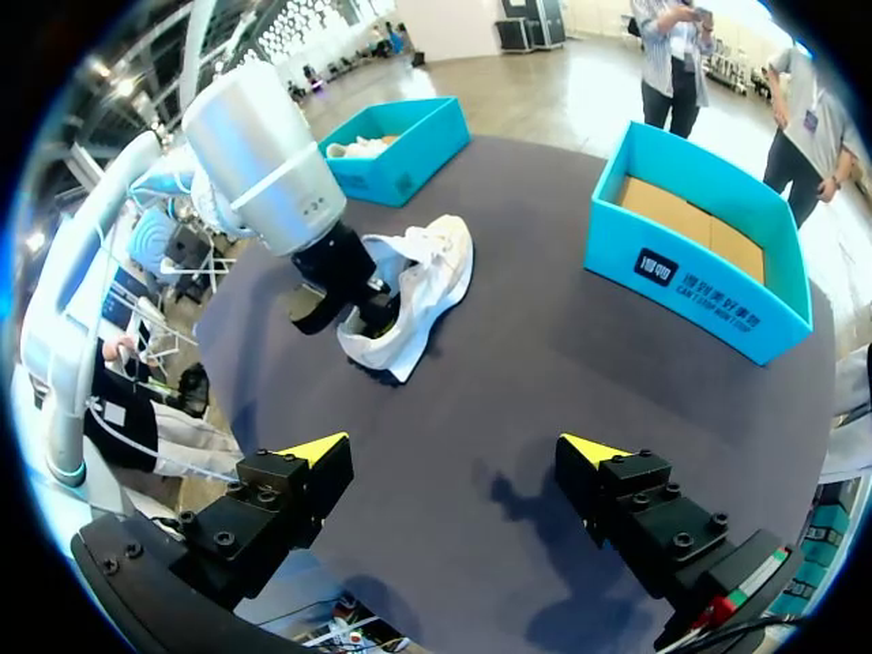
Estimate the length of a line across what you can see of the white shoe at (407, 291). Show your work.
Physical span ≈ 21.4 cm
Edge pixels: (387, 370), (424, 227)
Span in pixels = sqrt((424 - 387)^2 + (370 - 227)^2) = 148 px
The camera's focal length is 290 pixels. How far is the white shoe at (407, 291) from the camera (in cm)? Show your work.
Depth = focal length * physical span / span in pixels = 290 * 21.4 / 148 = 41.9 cm
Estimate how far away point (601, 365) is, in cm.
35.0
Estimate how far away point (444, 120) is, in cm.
54.0
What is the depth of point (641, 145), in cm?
37.5
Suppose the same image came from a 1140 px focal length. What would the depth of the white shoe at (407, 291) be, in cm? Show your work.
Depth = focal length * physical span / span in pixels = 1140 * 21.4 / 148 = 164.8 cm
